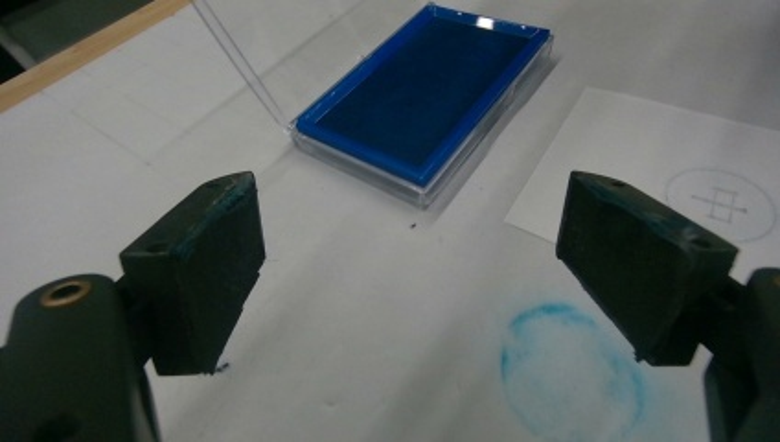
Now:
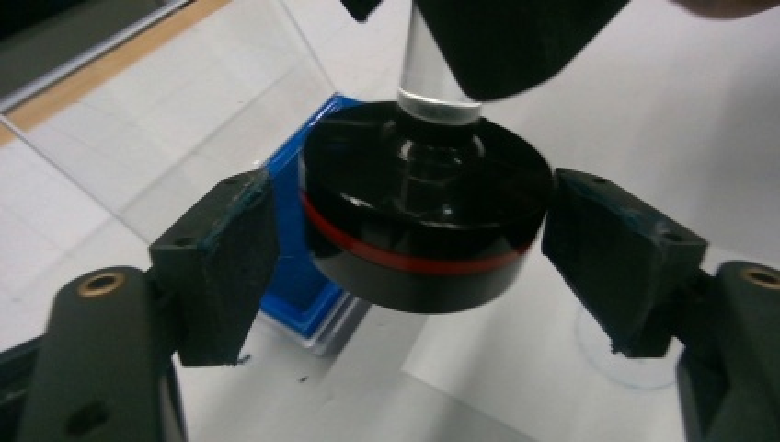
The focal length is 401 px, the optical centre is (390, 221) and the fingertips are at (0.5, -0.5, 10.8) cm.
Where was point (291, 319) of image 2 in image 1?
[406, 170]
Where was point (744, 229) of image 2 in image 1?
out of view
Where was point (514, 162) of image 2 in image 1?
out of view
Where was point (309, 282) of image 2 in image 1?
[424, 140]
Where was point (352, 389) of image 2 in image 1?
[458, 235]
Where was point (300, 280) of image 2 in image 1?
[415, 139]
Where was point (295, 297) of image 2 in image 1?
[409, 153]
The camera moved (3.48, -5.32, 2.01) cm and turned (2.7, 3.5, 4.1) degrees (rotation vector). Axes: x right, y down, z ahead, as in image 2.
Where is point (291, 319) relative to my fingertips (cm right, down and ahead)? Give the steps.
Same point in image 1: (406, 170)
Lens distortion: small
Corrected for the turn = (406, 170) rotated by (-2.7, -3.5, -4.1) degrees = (378, 189)
Disparity in y = 189 - 319 = -130 px
Pixels from centre = 189 - 221 = -32 px
Depth = (focal length * move down - pixels from centre * move ahead) / disparity = (401 * (-5.32) - (-32) * 2.01) / (-130) = (-2133.32 - (-64.32)) / (-130) = -2069 / (-130) = 15.9 cm
Right of the camera = (x - centre x) * depth / focal length = (291 - 390) * 15.9 / 401 = -3.9 cm
Down from the camera = (y - centre y) * depth / focal length = (319 - 221) * 15.9 / 401 = 3.9 cm
From the fingertips = (right, down, depth) - fingertips = (-3.9, 3.9, 15.9) - (0.5, -0.5, 10.8) = (-4.4, 4.4, 5.1) cm
Between the fingers? no
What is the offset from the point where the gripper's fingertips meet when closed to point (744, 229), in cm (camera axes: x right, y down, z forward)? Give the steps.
Same point in image 1: out of view, so can't triangulate
Depth by eye: about 17.3 cm
Right of the camera: about 15.5 cm
Down from the camera: about 0.3 cm
From the fingertips = (right, down, depth) - fingertips = (15.5, 0.3, 17.3) - (0.5, -0.5, 10.8) = (15.0, 0.8, 6.5) cm
Between the fingers? no
